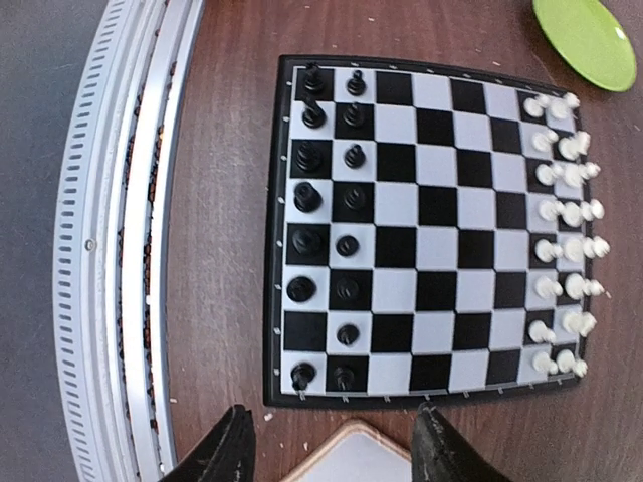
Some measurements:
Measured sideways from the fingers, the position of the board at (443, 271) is 0.08 m to the right.
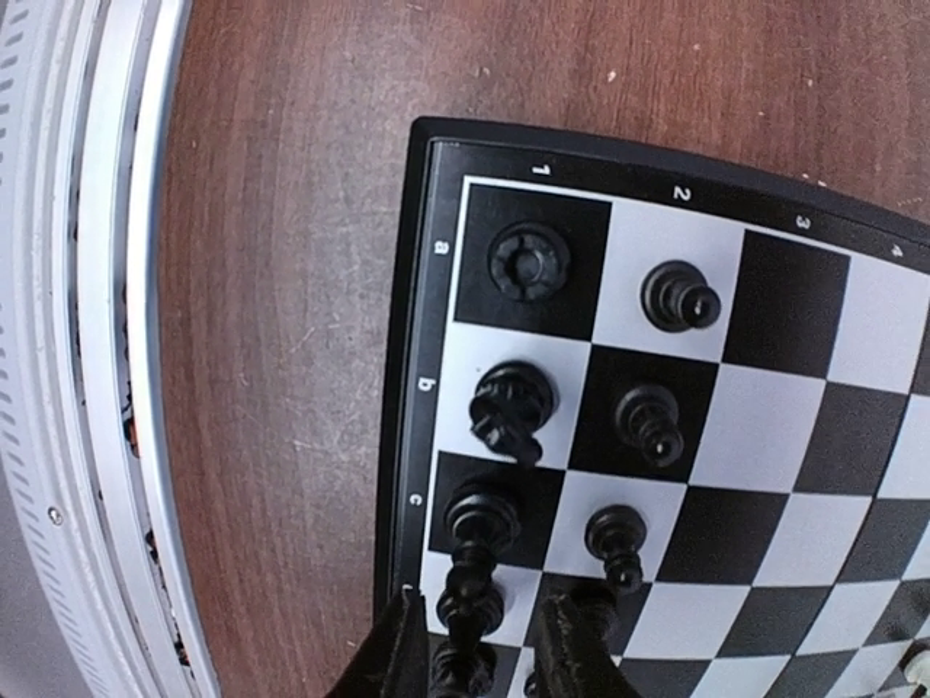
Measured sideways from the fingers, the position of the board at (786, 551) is 0.09 m to the right.
